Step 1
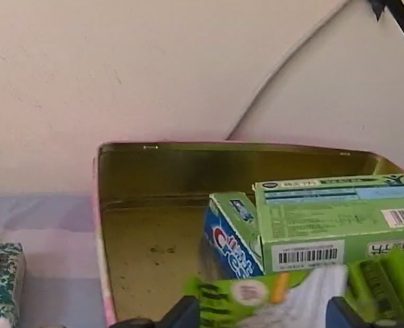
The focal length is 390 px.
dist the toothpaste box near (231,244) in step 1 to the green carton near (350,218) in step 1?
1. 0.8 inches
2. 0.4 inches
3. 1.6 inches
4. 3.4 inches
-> 4.
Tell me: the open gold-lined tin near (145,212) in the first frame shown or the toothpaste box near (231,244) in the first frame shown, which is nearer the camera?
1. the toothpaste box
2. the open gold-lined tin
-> 1.
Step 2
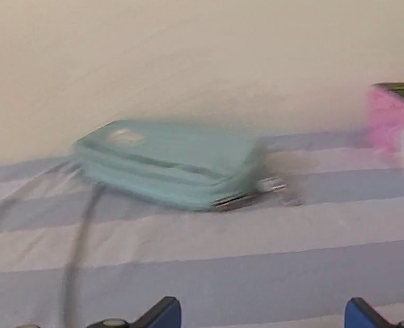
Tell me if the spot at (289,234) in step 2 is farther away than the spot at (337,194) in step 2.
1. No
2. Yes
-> 1.
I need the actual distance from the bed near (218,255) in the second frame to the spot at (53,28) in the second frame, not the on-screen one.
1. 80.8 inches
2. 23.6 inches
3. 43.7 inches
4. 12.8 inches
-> 4.
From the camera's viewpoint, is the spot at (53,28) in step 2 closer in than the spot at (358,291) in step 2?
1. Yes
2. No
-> 2.
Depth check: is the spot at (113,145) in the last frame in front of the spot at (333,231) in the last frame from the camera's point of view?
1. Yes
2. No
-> 2.
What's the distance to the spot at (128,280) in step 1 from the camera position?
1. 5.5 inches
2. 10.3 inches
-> 2.
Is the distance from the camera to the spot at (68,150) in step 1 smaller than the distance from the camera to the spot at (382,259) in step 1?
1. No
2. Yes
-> 1.
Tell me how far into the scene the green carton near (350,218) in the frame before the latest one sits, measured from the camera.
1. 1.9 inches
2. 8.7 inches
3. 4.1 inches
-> 2.
